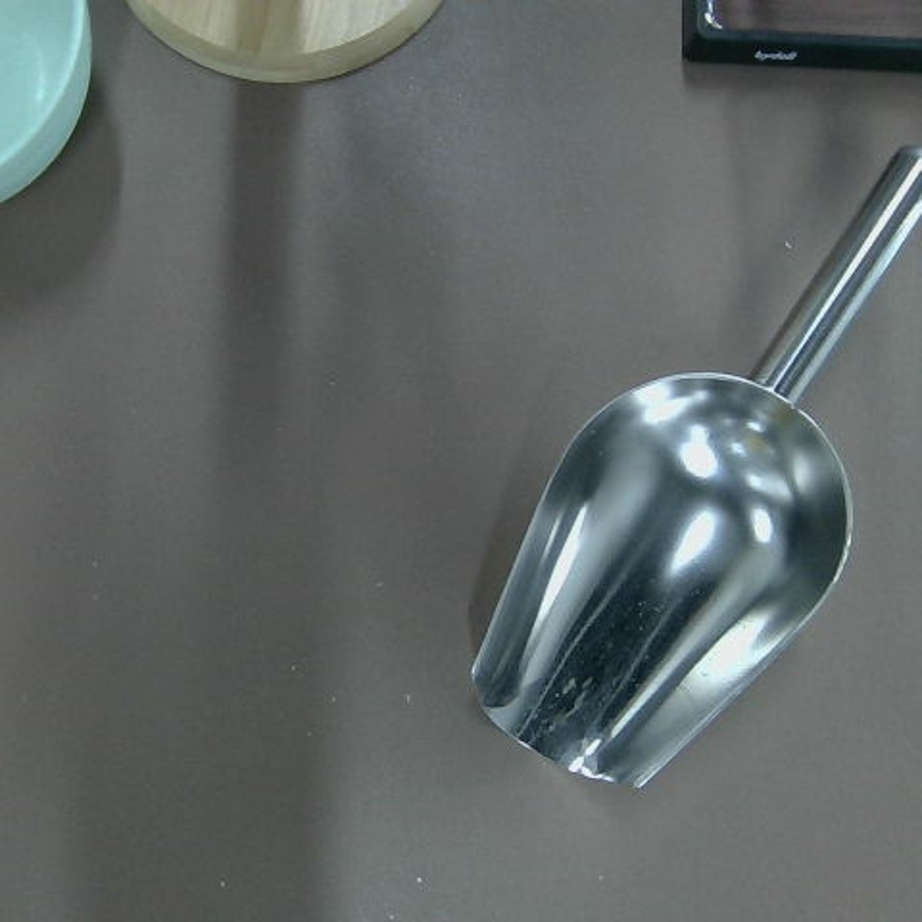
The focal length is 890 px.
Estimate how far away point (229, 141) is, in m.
0.35
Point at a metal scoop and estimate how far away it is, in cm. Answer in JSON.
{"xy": [682, 548], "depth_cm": 30.5}
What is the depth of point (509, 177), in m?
0.34
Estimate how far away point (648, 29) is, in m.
0.35
